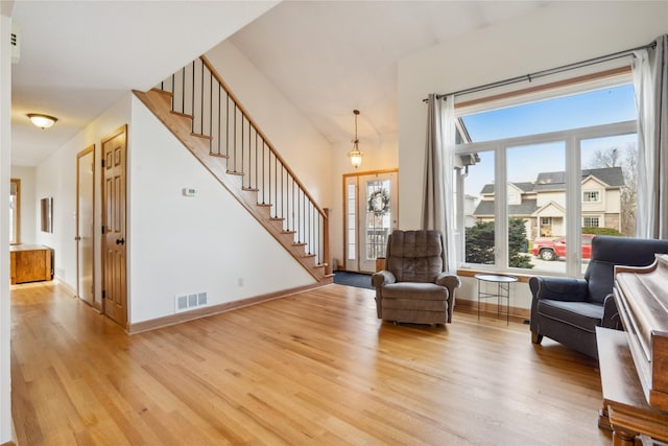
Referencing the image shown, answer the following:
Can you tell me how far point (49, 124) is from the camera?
13.5ft

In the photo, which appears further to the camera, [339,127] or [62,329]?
[339,127]

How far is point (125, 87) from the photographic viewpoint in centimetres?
323

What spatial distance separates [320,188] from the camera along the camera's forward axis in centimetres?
737

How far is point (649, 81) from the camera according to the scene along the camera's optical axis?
3.03m

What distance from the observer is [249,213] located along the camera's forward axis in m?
4.44

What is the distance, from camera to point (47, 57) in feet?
8.55

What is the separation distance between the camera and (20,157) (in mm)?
6547

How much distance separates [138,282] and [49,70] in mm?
2062

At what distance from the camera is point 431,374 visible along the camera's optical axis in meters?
2.43

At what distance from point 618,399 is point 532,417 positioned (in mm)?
1267

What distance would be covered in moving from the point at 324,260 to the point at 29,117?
15.2 feet

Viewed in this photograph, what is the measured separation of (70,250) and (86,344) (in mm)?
3045

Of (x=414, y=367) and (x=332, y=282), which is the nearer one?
(x=414, y=367)

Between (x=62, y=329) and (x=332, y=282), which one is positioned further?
(x=332, y=282)

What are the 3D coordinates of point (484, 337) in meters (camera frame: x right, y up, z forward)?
(1.47, -1.12, 3.18)

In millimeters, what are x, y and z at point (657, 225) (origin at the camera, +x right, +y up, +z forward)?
(2896, -19, 2916)

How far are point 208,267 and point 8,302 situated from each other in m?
2.29

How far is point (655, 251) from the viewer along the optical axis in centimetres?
269

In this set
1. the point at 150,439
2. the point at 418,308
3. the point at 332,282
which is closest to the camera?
the point at 150,439

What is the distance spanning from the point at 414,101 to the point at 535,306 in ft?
9.83

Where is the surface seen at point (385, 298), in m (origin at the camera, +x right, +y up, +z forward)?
(0.56, -0.82, 3.55)

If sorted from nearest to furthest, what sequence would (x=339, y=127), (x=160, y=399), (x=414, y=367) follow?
(x=160, y=399) → (x=414, y=367) → (x=339, y=127)
